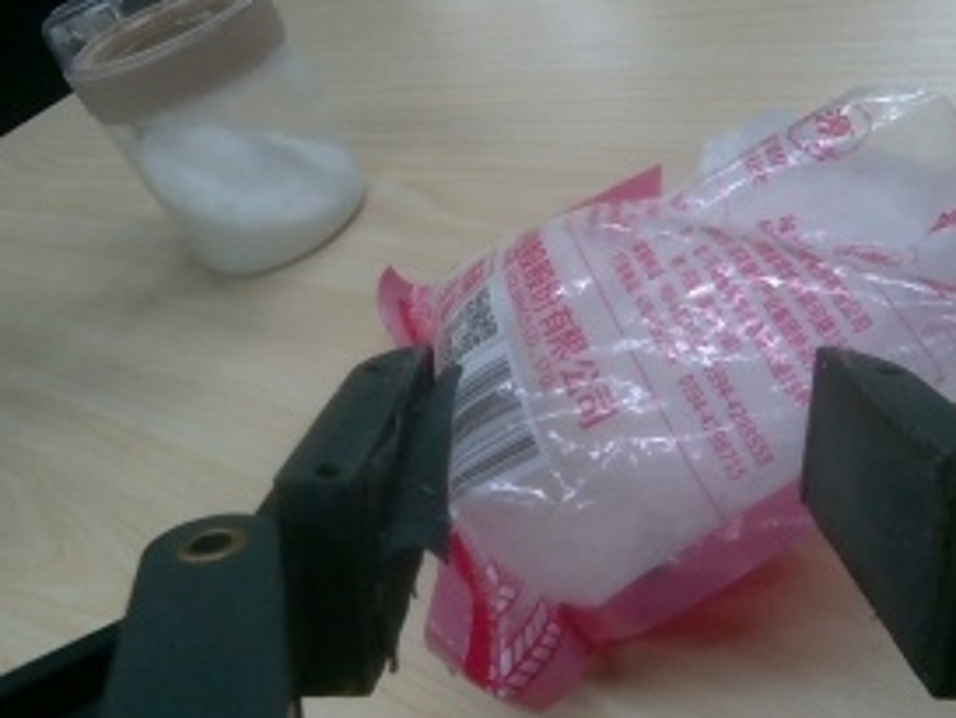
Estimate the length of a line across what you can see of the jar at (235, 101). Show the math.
Actual size ≈ 7.3 cm
Opposite edges: (129, 159), (302, 66)
Size in pixels = √((302 − 129)² + (159 − 66)²) = 196 px
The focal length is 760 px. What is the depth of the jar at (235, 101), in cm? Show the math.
Depth = focal length × actual size / size in pixels = 760 × 7.3 / 196 = 28.3 cm
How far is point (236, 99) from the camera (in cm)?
27.3
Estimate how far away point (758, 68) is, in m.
0.329
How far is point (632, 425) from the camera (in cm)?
13.8
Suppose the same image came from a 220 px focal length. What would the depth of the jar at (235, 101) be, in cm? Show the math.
Depth = focal length × actual size / size in pixels = 220 × 7.3 / 196 = 8.2 cm
